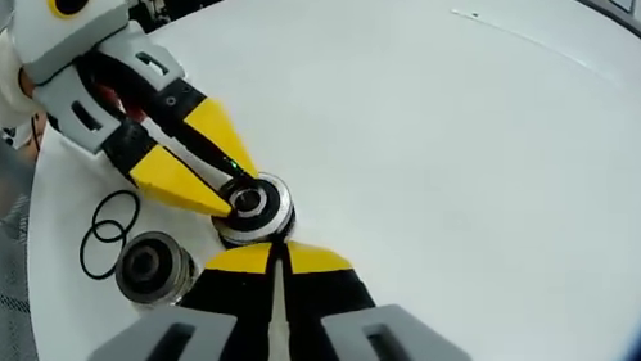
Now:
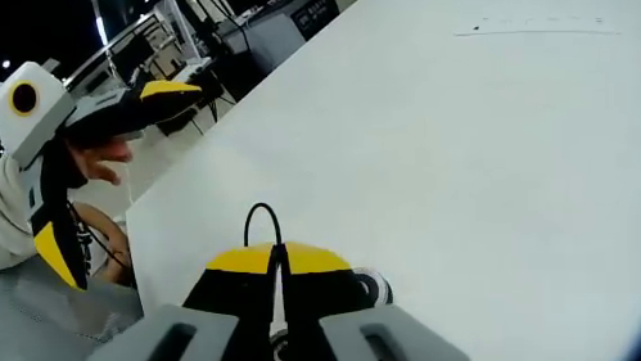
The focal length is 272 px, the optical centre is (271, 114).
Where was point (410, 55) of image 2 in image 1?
[400, 12]
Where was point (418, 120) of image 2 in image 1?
[389, 62]
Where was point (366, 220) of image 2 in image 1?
[298, 138]
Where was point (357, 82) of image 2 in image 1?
[336, 16]
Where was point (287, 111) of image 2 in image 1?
[252, 21]
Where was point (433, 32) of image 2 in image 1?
[431, 4]
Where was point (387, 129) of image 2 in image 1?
[352, 59]
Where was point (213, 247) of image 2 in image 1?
hidden
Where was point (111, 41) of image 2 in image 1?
out of view
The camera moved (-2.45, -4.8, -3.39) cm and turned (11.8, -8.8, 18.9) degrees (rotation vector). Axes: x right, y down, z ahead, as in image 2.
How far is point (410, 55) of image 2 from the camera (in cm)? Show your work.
In image 1: (400, 12)
Lens distortion: too large to triangulate
Depth ≈ 37.1 cm
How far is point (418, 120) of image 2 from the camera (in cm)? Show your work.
In image 1: (389, 62)
Lens distortion: too large to triangulate
Depth ≈ 26.0 cm
